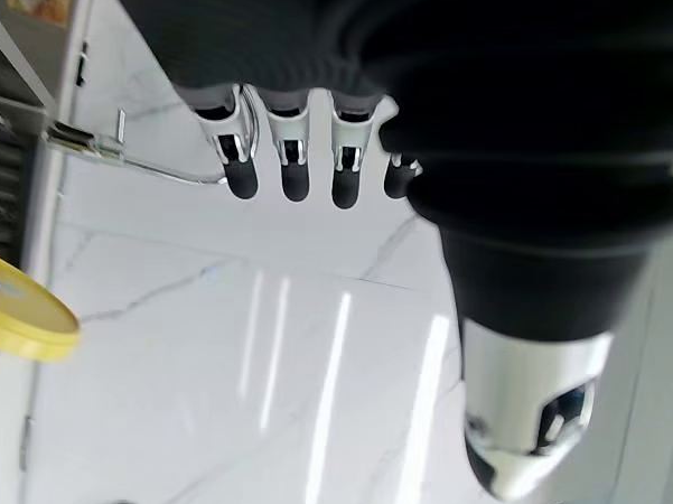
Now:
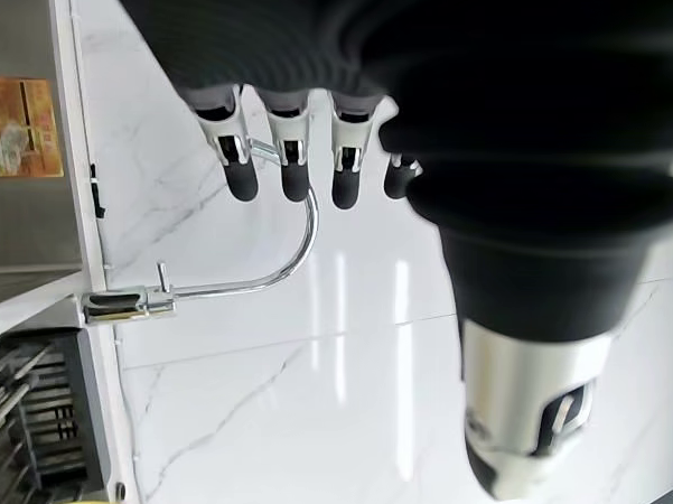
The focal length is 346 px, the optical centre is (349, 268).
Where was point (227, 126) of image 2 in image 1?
on the gripper
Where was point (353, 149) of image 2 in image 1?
on the gripper
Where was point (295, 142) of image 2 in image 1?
on the gripper
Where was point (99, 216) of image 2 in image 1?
[78, 84]
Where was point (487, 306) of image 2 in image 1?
on the gripper
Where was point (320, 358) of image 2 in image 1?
[240, 275]
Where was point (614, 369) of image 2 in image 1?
hidden
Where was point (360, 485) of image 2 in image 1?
[250, 408]
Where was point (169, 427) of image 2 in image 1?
[82, 291]
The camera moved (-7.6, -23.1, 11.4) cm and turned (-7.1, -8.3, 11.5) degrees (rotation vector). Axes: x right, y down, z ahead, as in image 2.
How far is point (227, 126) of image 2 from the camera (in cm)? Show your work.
In image 1: it moves with the camera, so can't triangulate
Depth by eye ≈ 13.4 cm
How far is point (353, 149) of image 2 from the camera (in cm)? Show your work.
In image 1: it moves with the camera, so can't triangulate
Depth by eye ≈ 15.2 cm
